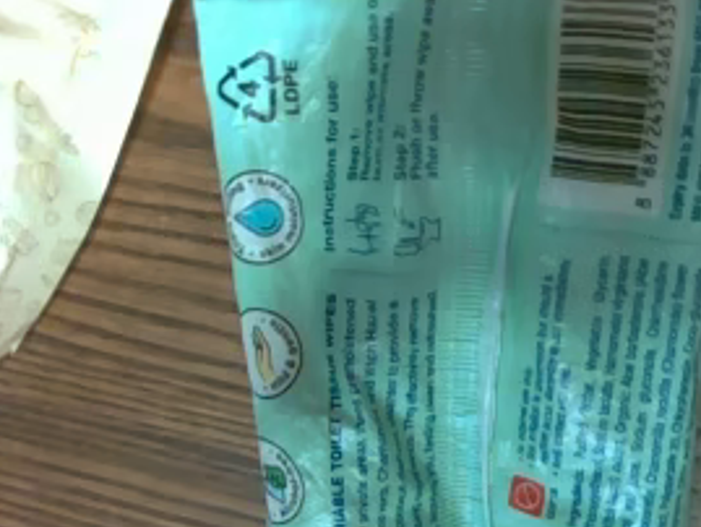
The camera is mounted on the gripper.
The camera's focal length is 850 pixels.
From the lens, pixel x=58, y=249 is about 6.4 in away.
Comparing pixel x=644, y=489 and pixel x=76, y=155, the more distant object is pixel x=76, y=155.
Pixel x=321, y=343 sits 4.6 in from the camera.
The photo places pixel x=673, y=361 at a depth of 4.3 in.
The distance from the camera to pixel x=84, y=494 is 7.1 in.
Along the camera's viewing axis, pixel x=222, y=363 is 6.3 in out.
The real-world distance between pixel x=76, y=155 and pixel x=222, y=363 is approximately 1.8 in.
